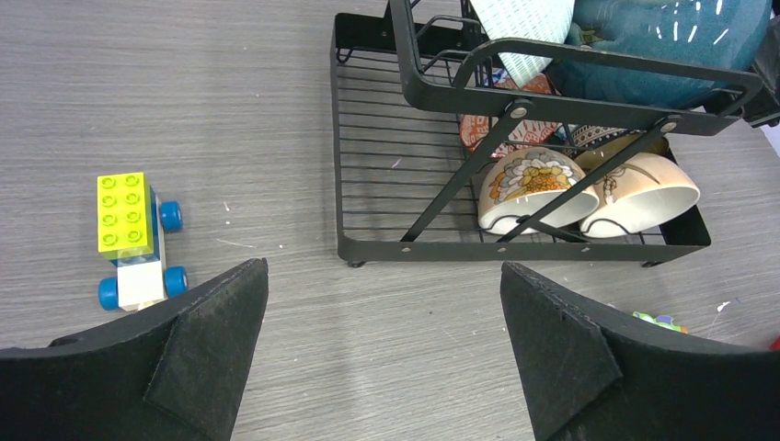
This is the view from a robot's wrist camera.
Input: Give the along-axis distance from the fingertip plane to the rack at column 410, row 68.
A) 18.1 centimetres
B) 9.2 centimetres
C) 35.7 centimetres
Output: B
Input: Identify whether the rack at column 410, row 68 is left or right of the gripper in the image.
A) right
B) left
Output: A
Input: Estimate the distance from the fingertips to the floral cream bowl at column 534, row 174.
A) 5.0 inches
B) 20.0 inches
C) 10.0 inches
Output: C
